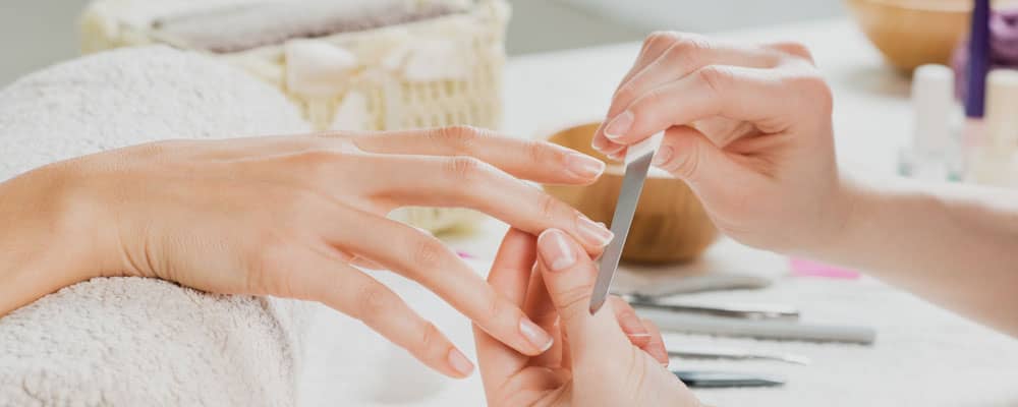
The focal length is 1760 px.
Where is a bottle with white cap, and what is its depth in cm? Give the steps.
Location: (934, 127)
Opposite edges: (932, 179), (935, 64)
Size in the image = sqrt((935 - 932)**2 + (179 - 64)**2) = 115 px
Real size ~ 6.4 cm
Depth = focal length * real size / size in the image = 1760 * 6.4 / 115 = 97.9 cm
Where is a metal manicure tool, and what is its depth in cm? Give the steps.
Location: (718, 310)
Opposite edges: (622, 298), (797, 314)
Size in the image = sqrt((797 - 622)**2 + (314 - 298)**2) = 176 px
Real size ~ 8.1 cm
Depth = focal length * real size / size in the image = 1760 * 8.1 / 176 = 81.0 cm
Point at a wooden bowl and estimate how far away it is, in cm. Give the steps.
Location: (655, 209)
Opposite edges: (549, 139), (703, 249)
Size in the image = sqrt((703 - 549)**2 + (249 - 139)**2) = 189 px
Real size ~ 9.1 cm
Depth = focal length * real size / size in the image = 1760 * 9.1 / 189 = 84.7 cm
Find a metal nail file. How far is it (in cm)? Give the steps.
Location: (623, 215)
Opposite edges: (592, 312), (652, 135)
Size in the image = sqrt((652 - 592)**2 + (312 - 135)**2) = 187 px
Real size ~ 7.0 cm
Depth = focal length * real size / size in the image = 1760 * 7.0 / 187 = 65.9 cm
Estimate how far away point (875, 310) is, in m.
0.831
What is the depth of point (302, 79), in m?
0.861
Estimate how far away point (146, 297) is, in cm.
60.1
